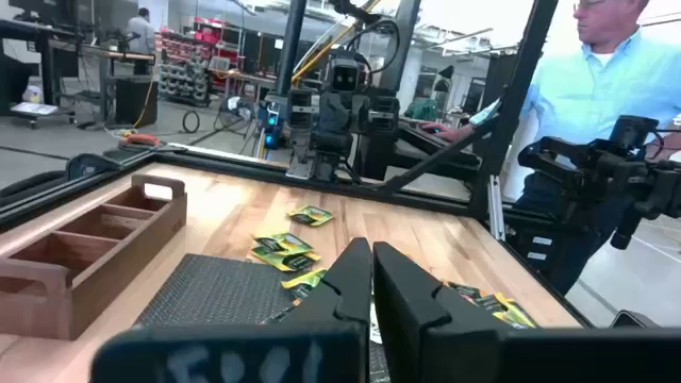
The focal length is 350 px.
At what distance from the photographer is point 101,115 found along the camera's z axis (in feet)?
6.00

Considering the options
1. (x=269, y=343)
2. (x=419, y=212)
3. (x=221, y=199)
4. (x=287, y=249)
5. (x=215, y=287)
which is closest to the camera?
(x=269, y=343)

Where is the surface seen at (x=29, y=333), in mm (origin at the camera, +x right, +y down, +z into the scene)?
(-251, 111, 272)

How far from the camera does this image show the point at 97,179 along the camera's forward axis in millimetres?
516

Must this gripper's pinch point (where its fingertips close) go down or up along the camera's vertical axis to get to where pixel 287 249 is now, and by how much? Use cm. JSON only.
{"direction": "down", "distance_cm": 5.4}

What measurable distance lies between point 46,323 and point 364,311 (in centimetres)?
32.4

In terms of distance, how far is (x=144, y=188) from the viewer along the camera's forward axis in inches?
18.47

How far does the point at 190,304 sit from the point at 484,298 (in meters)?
0.35

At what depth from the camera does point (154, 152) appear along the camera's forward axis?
0.67 meters

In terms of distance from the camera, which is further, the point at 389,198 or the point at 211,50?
the point at 211,50

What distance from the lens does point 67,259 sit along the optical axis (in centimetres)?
32.8

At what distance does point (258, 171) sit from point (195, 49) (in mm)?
3184

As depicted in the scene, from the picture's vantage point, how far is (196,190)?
0.58 m

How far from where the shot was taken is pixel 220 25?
3287mm

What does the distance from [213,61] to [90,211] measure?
336.7 cm

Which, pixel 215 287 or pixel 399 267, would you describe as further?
pixel 215 287

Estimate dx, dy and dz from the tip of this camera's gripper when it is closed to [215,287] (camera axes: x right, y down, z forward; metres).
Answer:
(-0.147, 0.080, 0.258)

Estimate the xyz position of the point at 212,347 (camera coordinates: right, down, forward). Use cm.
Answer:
(-1.4, 1.6, 3.6)

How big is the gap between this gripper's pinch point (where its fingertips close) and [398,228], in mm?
503

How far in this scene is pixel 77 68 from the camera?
66.90 inches

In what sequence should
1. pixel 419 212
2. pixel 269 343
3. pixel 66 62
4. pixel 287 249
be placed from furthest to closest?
1. pixel 66 62
2. pixel 419 212
3. pixel 287 249
4. pixel 269 343

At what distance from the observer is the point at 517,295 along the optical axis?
1.548ft

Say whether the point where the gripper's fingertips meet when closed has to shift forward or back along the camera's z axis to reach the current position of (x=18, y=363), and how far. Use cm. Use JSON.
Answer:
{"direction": "forward", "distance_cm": 14.0}

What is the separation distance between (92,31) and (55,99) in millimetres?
376

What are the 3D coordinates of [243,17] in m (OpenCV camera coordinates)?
(-0.953, -1.685, 3.252)

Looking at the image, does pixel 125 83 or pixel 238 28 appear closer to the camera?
pixel 125 83

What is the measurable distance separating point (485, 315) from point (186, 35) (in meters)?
3.87
